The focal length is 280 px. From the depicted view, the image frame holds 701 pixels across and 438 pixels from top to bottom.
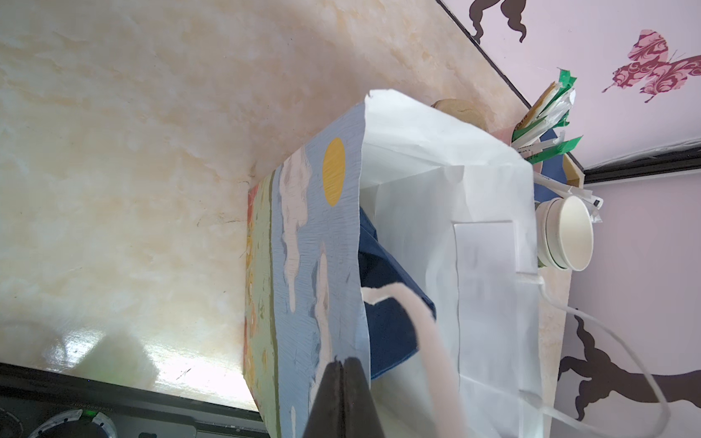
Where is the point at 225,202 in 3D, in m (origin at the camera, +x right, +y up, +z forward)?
(-0.150, 0.018, 0.329)

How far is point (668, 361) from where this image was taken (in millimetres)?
627

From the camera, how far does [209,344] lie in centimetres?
31.2

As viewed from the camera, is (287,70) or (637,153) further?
(637,153)

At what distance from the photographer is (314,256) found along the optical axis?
13.7cm

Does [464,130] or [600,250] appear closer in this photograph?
[464,130]

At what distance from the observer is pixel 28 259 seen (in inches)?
9.50

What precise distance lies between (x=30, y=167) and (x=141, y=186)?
8.5 centimetres

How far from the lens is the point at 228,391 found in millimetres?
318

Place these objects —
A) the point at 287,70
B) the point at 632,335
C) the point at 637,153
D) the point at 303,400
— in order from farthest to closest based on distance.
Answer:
the point at 637,153, the point at 632,335, the point at 287,70, the point at 303,400

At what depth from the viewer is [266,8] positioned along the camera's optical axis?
1.211 ft

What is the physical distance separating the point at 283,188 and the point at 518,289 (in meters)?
0.165

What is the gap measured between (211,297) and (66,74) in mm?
251

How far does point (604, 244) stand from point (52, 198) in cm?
112.7

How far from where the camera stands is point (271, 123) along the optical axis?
363mm

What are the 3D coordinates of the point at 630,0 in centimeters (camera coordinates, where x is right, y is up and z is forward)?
(48.8, 35.8, 51.0)

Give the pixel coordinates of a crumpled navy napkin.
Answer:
[387, 303]

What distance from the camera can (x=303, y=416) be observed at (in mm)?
140
